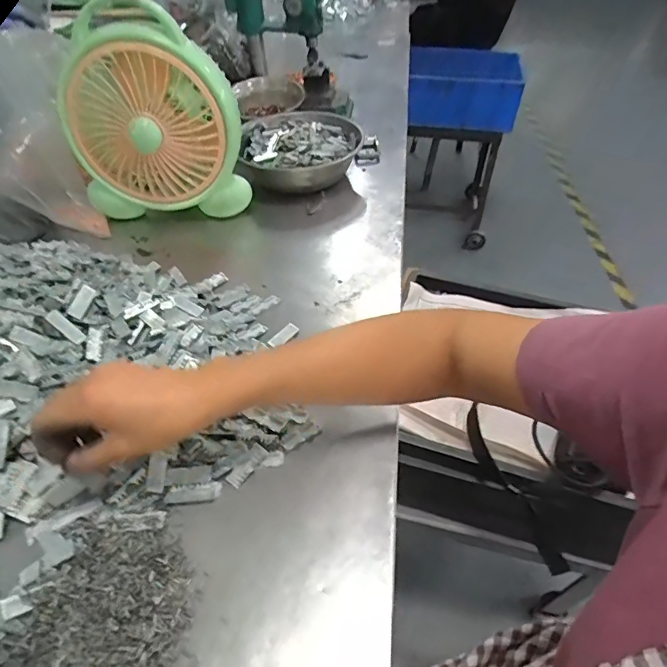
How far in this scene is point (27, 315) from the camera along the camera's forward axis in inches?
16.05

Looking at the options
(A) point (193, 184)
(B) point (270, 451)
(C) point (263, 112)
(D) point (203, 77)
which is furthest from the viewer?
(C) point (263, 112)

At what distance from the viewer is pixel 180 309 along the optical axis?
46.0 cm

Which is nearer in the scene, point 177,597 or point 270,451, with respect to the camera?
point 177,597

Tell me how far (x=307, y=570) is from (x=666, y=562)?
8.40 inches

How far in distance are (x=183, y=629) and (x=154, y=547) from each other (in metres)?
0.059

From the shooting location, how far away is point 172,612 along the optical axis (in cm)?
30.4

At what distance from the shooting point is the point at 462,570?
1.009 meters

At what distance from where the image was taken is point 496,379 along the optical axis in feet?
1.040

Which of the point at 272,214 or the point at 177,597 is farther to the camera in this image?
the point at 272,214

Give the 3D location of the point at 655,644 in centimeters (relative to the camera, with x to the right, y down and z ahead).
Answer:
(13.3, 12.8, 19.4)

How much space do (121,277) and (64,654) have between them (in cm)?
36.9

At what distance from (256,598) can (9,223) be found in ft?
1.768

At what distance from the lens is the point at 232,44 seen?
0.770 metres

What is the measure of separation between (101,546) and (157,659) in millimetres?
87

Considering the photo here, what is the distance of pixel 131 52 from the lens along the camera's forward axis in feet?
1.615

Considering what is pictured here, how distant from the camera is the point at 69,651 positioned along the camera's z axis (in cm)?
27.7

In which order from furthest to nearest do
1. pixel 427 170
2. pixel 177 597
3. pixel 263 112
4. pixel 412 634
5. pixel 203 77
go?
pixel 427 170
pixel 412 634
pixel 263 112
pixel 203 77
pixel 177 597

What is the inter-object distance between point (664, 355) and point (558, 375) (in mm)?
54

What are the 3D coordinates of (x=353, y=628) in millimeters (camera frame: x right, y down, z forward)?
(13, 190, 301)

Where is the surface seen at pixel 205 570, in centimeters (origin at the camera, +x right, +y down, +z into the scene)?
(-8.9, 16.5, 32.5)

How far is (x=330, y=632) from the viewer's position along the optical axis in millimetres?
300

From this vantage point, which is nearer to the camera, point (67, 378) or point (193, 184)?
point (67, 378)
